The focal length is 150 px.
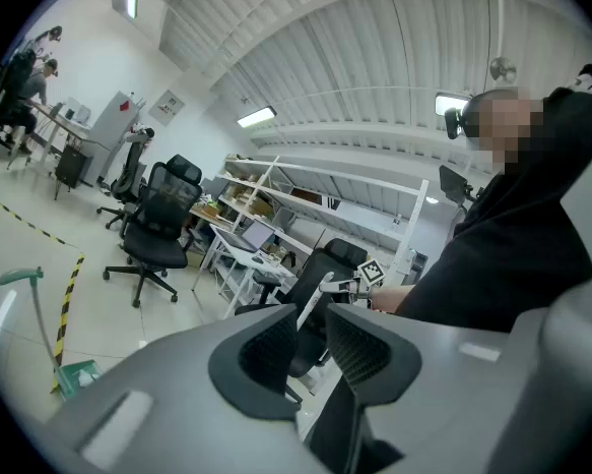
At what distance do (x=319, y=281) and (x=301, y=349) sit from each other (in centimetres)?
50.7

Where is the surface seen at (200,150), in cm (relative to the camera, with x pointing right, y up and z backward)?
(-213.6, 189.3, -284.1)

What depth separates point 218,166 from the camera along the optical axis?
3.331 metres

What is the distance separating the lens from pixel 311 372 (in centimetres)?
98.9

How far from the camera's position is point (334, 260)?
1199 millimetres

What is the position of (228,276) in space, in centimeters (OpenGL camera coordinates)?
(-83.6, -48.8, -181.9)

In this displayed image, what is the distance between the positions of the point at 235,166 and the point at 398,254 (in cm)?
370.9

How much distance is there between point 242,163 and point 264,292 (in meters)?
2.742

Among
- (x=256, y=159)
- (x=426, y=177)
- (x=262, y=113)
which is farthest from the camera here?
(x=256, y=159)

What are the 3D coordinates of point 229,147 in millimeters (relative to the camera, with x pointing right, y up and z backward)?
(-1668, 2191, -3353)

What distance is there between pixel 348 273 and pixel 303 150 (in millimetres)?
2830

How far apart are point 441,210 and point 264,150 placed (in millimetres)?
7392

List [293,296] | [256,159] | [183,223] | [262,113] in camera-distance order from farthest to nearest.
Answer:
1. [256,159]
2. [262,113]
3. [183,223]
4. [293,296]

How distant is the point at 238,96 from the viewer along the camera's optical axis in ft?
7.895

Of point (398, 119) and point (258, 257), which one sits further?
point (398, 119)

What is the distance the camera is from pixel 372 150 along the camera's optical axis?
2.117m

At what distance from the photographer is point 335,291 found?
419 mm

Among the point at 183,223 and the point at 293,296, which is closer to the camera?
the point at 293,296

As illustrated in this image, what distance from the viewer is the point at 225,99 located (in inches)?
103.50

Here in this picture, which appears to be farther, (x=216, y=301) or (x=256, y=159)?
(x=256, y=159)

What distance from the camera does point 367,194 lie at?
160.9 cm

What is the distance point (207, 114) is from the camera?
257.4 cm

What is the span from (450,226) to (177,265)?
8469 mm
